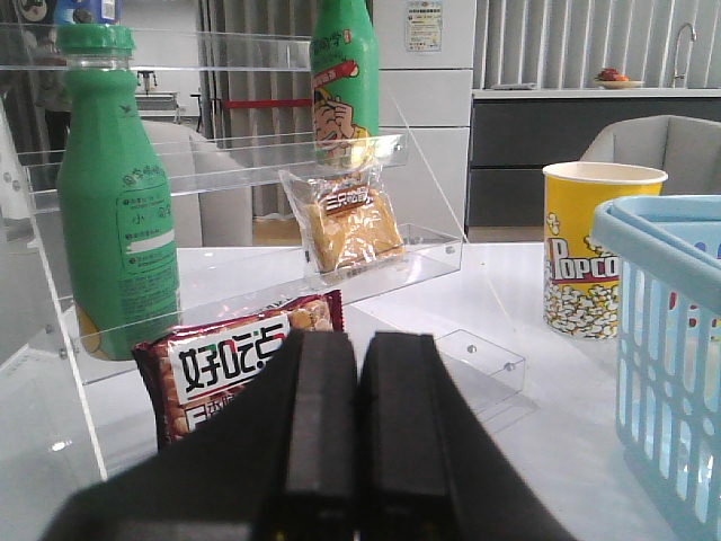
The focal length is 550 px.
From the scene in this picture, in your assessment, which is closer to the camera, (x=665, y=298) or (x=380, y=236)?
(x=665, y=298)

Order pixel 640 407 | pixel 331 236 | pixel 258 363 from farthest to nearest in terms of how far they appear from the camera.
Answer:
pixel 331 236, pixel 640 407, pixel 258 363

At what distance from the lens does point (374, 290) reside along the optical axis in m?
0.469

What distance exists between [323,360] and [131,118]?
11.32 inches

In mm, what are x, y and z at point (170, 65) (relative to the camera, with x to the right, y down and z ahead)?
(-163, -153, 475)

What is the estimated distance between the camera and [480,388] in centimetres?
51.5

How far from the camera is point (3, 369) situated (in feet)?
1.811

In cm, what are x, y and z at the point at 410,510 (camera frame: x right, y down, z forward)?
(0.6, 3.3, 6.9)

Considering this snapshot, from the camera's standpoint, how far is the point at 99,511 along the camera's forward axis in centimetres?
5.9

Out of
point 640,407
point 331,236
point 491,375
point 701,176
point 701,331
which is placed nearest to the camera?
point 701,331

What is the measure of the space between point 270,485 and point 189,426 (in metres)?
0.285

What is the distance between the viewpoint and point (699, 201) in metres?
0.413

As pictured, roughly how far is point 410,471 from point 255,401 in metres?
0.028

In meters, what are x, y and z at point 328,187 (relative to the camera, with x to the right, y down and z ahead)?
(-0.028, -0.049, 0.465)

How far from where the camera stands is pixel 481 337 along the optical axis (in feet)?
2.016

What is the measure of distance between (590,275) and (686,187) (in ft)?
4.246

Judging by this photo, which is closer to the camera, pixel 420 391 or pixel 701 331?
pixel 420 391

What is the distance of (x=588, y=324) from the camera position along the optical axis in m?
0.599

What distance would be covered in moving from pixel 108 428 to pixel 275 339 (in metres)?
0.200

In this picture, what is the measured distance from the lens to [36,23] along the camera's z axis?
1.388ft

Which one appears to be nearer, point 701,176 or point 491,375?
point 491,375

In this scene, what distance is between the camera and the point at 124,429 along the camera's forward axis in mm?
456

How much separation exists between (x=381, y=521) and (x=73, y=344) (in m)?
0.321
